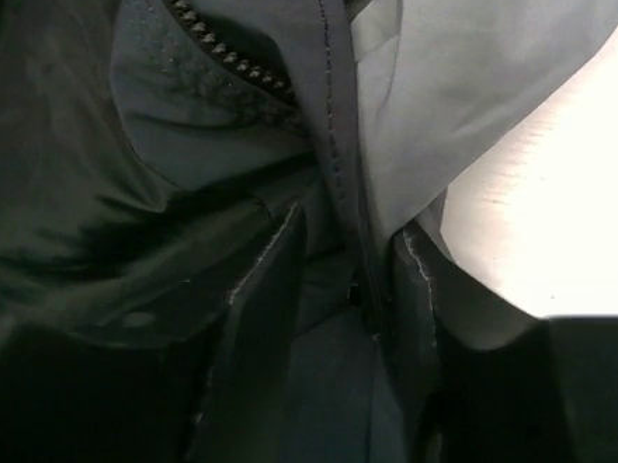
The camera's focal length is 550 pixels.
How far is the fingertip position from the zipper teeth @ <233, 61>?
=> 0.072 meters.
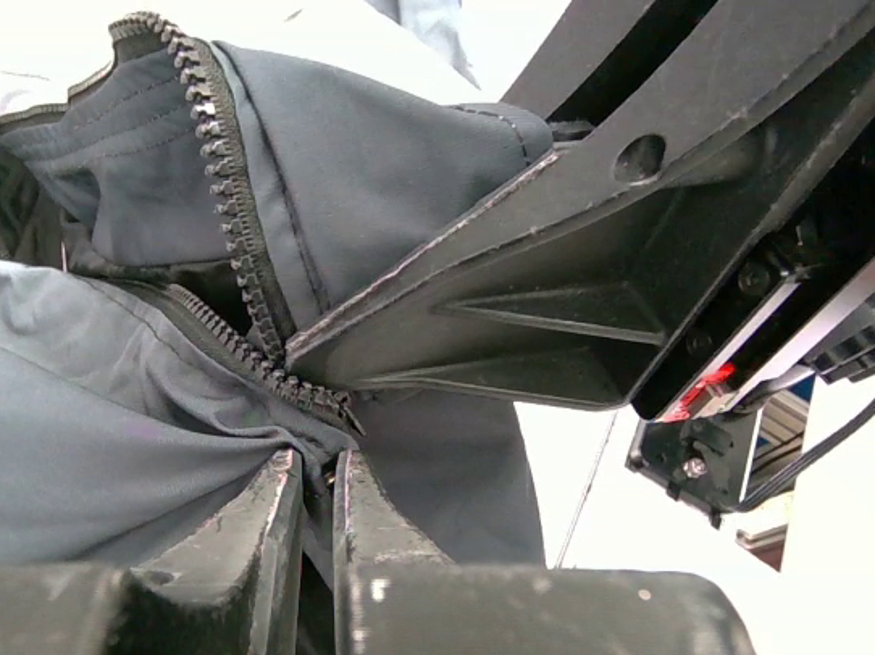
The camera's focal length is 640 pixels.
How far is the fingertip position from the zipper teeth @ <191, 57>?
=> 0.090 meters.
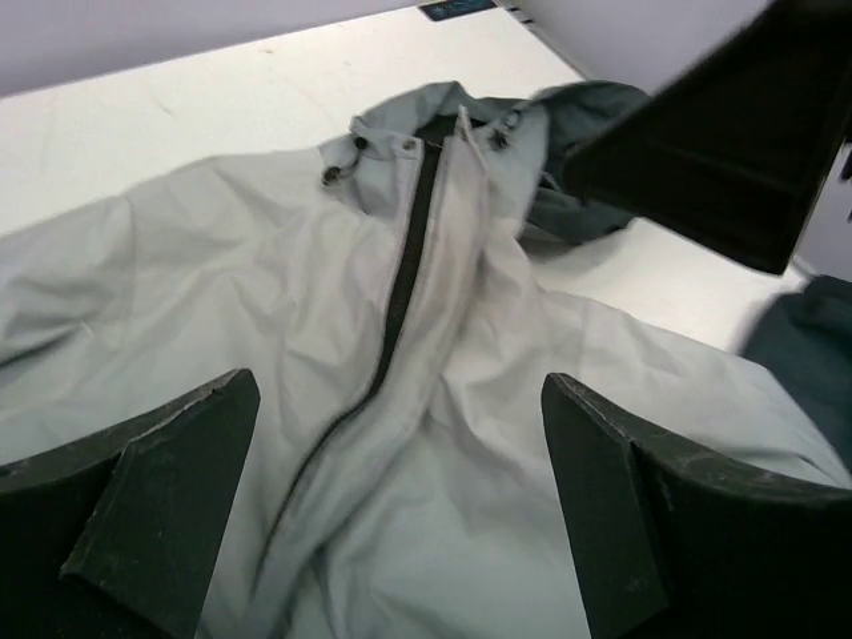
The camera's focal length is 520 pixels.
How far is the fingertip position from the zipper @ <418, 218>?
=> 0.242 meters.
